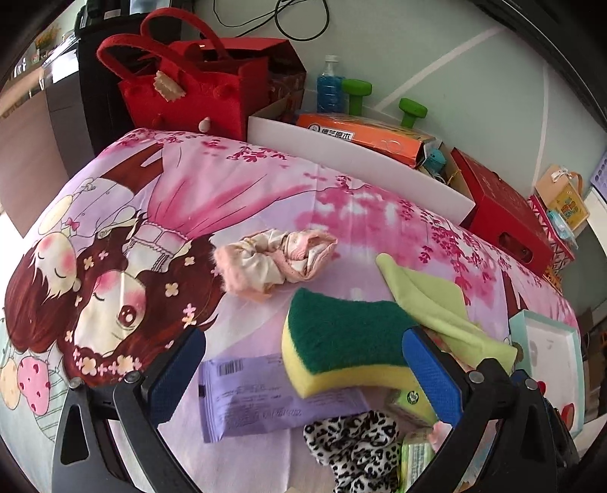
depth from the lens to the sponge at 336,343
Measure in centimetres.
Looks like 12 cm.
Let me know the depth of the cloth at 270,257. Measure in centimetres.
I'd estimate 18 cm.
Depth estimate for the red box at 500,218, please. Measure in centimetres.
About 35 cm from the camera.
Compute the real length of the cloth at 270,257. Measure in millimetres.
Probably 93 mm.
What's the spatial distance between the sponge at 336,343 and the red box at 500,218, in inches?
Roughly 19 in in a straight line.
